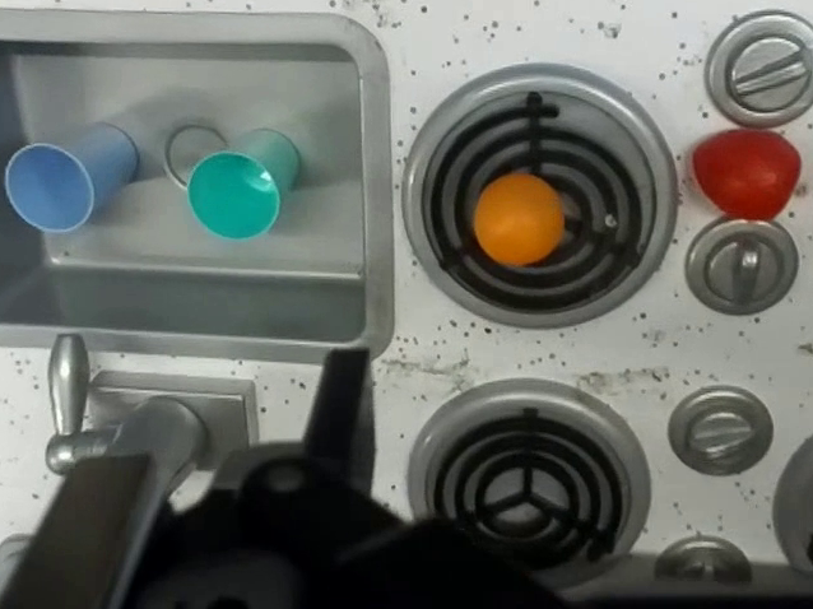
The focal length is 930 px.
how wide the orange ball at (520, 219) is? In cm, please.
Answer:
Looks like 4.4 cm.
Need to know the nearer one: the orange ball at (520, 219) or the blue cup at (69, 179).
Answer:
The orange ball, I think.
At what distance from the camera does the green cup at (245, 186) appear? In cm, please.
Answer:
49.6 cm, roughly.
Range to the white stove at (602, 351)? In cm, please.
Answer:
Close to 50.1 cm.
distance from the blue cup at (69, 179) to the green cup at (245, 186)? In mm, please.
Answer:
It comes to 98 mm.
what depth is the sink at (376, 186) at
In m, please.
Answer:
Approximately 0.483 m.
